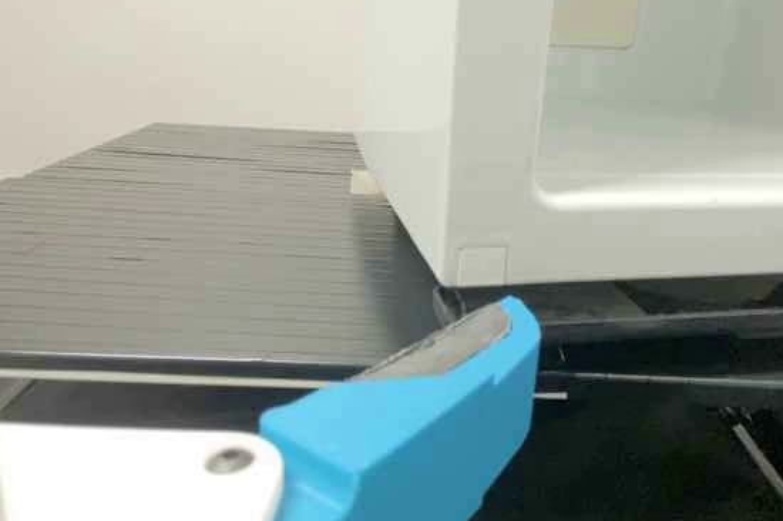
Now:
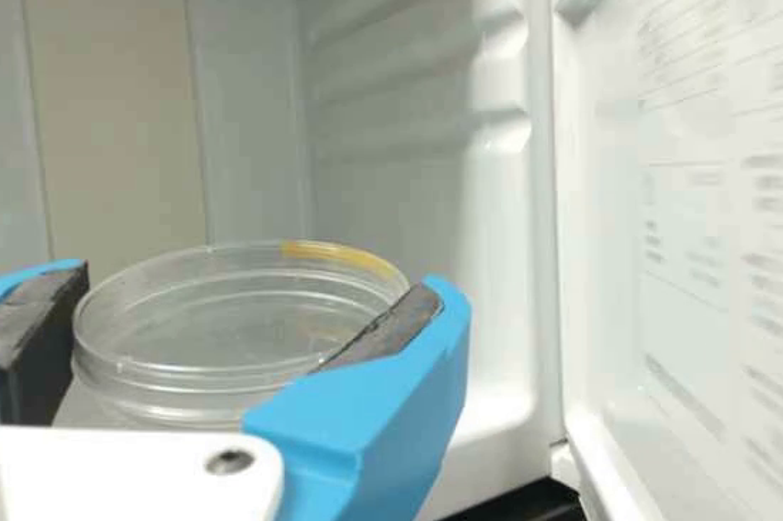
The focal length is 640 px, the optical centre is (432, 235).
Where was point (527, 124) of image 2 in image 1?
out of view
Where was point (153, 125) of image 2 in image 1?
out of view
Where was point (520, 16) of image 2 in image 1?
out of view
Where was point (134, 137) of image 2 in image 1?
out of view
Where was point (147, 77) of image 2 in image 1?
out of view
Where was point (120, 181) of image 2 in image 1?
out of view
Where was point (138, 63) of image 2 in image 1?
out of view
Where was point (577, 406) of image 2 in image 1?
out of view
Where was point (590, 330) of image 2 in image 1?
out of view
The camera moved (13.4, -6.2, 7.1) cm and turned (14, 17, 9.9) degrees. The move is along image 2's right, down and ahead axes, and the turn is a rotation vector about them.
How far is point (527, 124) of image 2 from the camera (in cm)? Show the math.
Match in image 1: out of view, so can't triangulate
Depth ≈ 27.7 cm
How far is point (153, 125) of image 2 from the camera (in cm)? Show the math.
Match in image 1: out of view, so can't triangulate
Depth ≈ 40.5 cm
